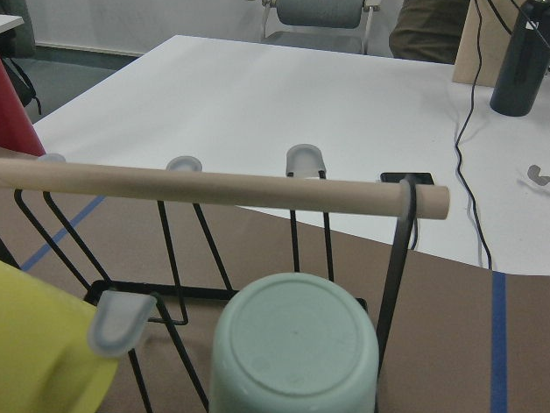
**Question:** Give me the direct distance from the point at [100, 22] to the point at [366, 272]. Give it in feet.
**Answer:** 9.6 feet

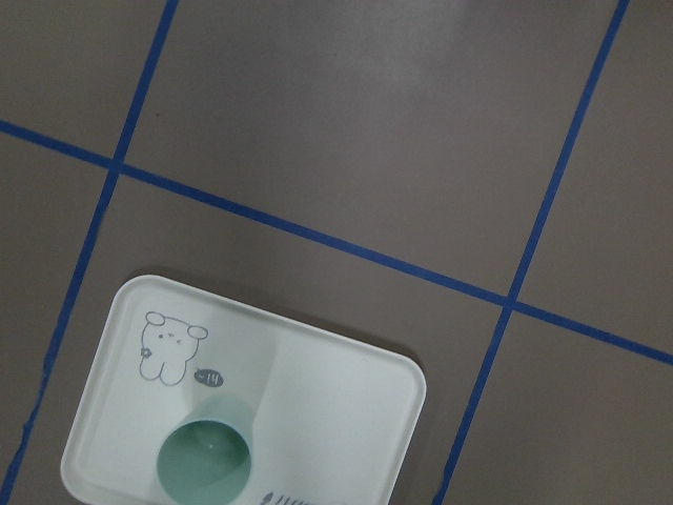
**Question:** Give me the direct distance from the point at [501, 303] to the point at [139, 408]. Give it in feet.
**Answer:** 1.1 feet

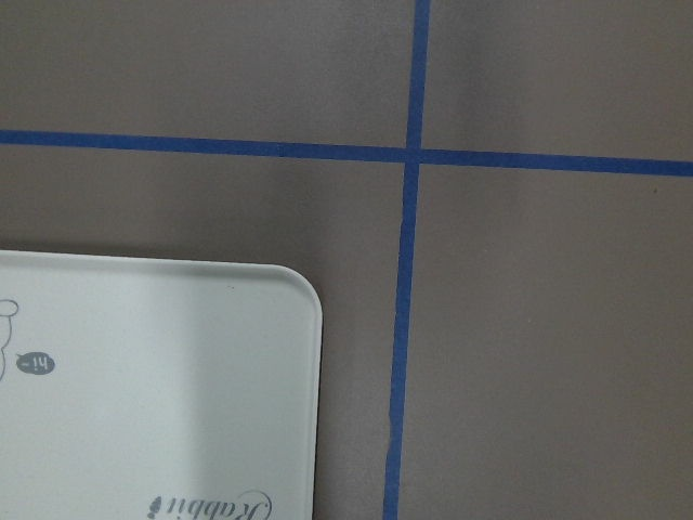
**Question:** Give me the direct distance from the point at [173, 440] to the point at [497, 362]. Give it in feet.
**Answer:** 0.8 feet

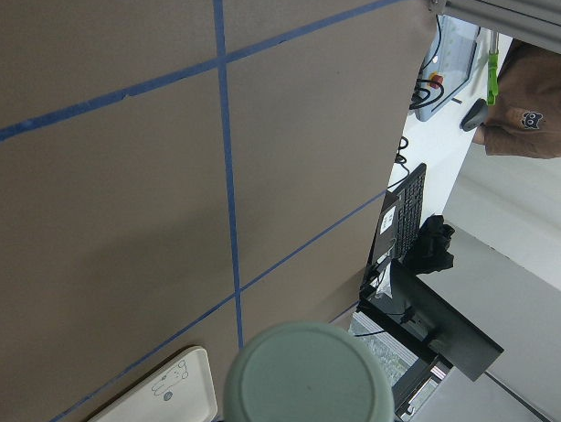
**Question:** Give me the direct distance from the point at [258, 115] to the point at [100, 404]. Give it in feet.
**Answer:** 1.5 feet

